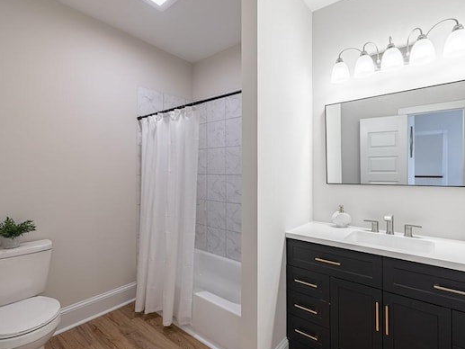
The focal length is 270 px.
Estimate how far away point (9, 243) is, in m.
1.89
